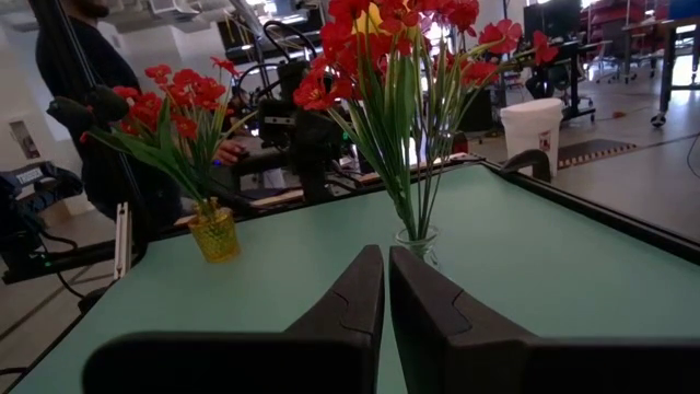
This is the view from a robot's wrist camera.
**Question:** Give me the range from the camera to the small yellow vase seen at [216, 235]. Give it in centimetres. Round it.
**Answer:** 58

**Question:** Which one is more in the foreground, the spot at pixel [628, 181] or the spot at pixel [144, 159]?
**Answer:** spot at pixel [144, 159]

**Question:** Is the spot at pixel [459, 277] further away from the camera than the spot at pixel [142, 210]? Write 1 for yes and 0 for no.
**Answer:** 0

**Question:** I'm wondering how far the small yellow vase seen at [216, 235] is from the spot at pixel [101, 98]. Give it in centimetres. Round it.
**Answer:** 24

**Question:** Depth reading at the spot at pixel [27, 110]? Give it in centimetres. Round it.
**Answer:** 386

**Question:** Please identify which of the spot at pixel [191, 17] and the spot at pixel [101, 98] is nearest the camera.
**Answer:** spot at pixel [101, 98]

